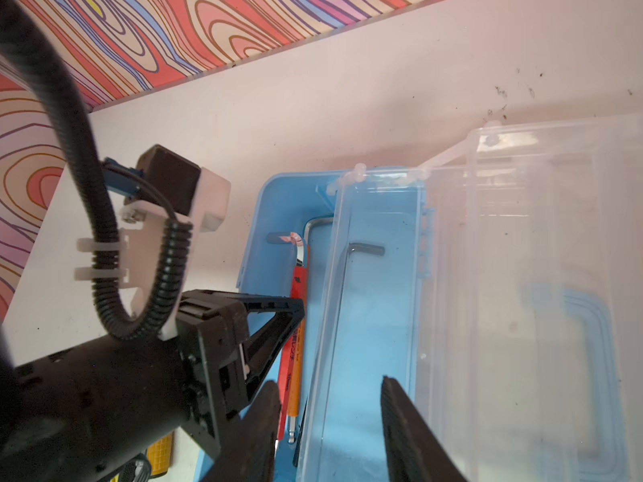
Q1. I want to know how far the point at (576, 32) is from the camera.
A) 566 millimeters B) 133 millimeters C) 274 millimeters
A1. C

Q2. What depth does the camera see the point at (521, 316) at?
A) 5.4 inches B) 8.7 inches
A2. B

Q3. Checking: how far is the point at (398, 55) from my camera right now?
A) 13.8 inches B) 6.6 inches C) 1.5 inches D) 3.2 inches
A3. A

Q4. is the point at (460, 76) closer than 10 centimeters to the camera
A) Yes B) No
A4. B

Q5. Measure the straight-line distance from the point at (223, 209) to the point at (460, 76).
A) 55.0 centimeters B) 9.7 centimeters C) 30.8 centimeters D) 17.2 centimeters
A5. C

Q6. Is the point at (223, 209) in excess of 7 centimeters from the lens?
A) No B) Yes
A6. B

